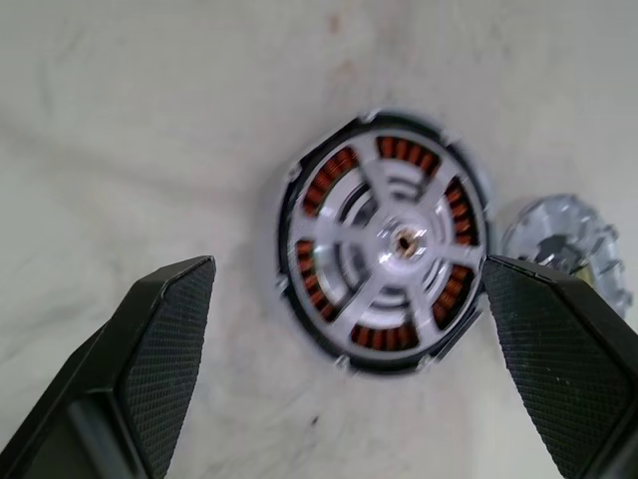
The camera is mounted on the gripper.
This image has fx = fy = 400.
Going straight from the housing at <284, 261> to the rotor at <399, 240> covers 1.7 in.
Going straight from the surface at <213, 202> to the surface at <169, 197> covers 0.6 in.
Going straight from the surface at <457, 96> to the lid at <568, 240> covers 3.4 in.
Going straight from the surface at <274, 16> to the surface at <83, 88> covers 2.8 in.
